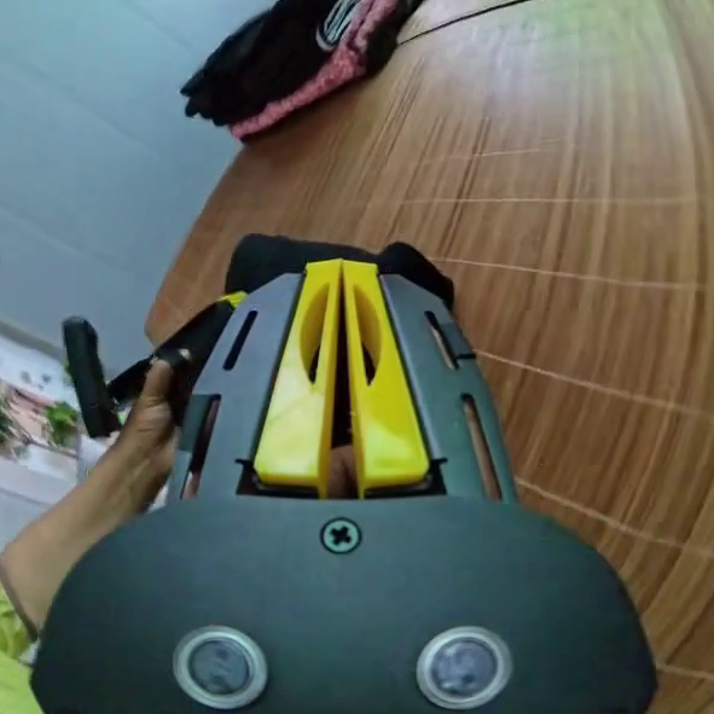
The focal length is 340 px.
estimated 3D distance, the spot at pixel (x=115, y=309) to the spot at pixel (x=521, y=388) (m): 1.513
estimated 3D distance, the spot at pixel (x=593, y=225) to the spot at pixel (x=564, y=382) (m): 0.107
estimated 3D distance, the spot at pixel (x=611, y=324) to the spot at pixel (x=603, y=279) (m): 0.029
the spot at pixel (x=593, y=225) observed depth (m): 0.181
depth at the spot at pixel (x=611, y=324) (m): 0.165
